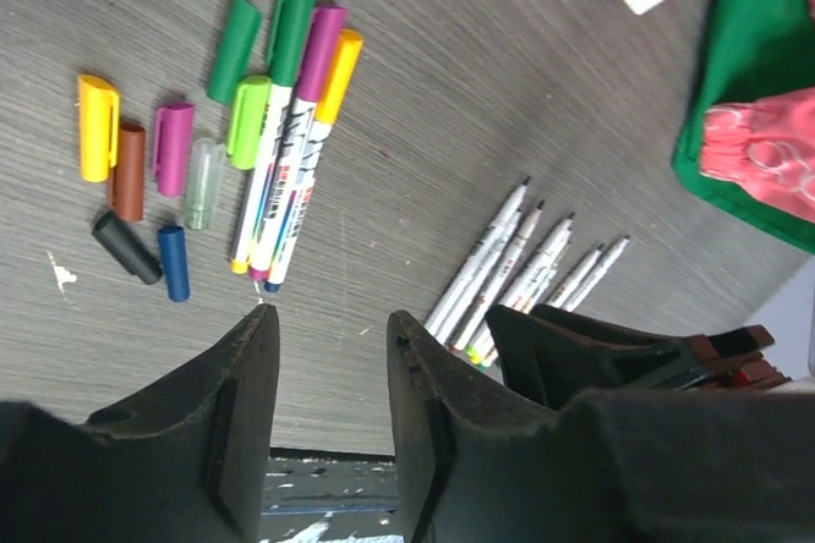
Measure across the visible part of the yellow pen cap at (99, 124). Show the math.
Real size ≈ 4.1 cm
Endpoints: (98, 77), (101, 181)
Size in pixels = √((101 - 98)² + (181 - 77)²) = 104 px
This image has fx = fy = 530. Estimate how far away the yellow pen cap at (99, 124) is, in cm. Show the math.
Distance from the camera = focal length · real size / size in pixels = 530 · 4.1 / 104 = 20.9 cm
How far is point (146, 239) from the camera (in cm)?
25.3
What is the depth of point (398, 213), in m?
0.313
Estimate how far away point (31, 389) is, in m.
0.272
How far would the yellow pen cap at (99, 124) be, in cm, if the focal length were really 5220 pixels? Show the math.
Distance from the camera = focal length · real size / size in pixels = 5220 · 4.1 / 104 = 205.8 cm
